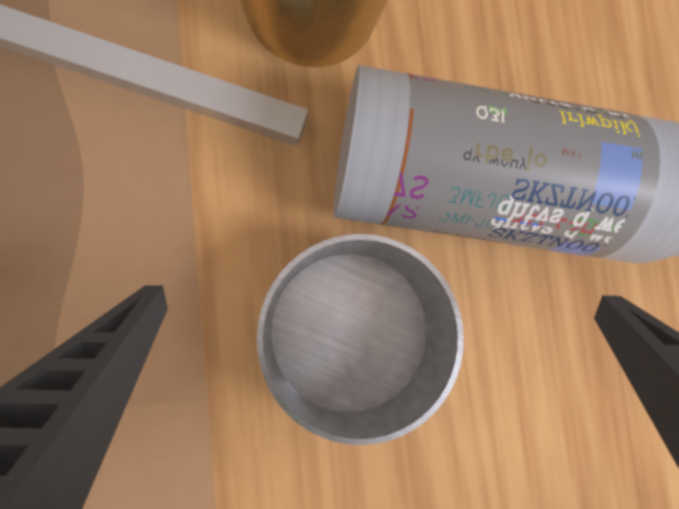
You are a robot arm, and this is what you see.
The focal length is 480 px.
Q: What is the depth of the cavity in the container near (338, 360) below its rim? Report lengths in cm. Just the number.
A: 3.0
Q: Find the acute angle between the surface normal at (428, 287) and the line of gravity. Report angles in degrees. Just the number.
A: 88
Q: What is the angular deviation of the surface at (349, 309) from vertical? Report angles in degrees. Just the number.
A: 90
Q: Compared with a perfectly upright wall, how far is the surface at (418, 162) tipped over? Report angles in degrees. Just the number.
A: 67
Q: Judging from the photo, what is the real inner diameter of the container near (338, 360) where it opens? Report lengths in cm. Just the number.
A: 5.7
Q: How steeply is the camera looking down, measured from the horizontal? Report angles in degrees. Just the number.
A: 82
